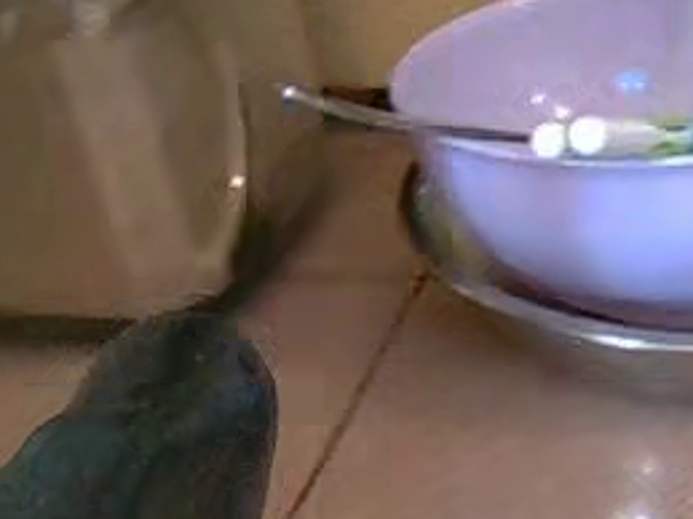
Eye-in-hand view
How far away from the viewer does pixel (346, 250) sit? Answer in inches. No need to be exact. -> I'd estimate 13 in.
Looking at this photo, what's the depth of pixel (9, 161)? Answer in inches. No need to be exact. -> Approximately 11 in.
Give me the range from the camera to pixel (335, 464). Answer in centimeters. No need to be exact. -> Depth: 25 cm.
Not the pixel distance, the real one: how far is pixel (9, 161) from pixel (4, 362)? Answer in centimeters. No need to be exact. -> I'd say 6 cm.
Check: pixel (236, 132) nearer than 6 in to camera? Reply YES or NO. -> NO
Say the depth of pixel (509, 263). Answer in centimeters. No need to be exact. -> Close to 25 cm.
